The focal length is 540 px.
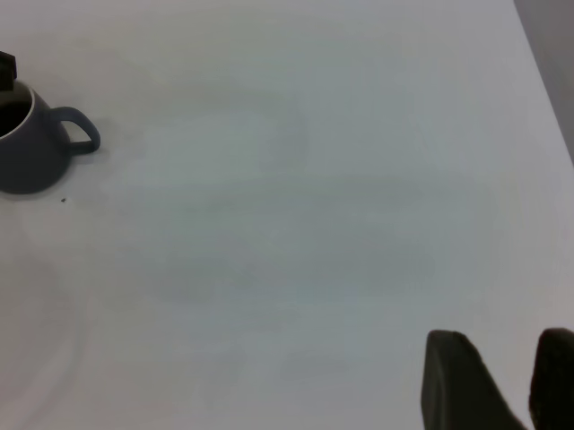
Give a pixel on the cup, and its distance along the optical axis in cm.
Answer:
(37,147), 53.7 cm

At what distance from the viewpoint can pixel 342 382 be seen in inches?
18.32

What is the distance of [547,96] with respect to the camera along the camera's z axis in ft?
2.035

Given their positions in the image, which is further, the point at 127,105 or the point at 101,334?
the point at 127,105

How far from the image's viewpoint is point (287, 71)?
0.650 metres

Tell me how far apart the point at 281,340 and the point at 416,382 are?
12.0 centimetres

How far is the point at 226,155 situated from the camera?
59.0 centimetres

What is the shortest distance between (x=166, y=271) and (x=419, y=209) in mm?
257

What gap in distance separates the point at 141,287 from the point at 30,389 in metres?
0.125

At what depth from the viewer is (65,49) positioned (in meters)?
0.678

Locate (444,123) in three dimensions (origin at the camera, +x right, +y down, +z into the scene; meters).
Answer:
(0.178, -0.106, 0.602)

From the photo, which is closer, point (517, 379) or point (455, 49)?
point (517, 379)

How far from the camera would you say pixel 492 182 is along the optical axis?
1.843 feet

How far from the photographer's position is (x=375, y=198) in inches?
21.91

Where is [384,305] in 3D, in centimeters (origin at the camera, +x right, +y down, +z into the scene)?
(9.3, 7.9, 49.9)

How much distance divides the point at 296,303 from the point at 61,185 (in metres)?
0.280

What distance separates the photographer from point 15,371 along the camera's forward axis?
0.480 m

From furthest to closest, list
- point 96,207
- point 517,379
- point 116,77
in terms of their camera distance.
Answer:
point 116,77
point 96,207
point 517,379
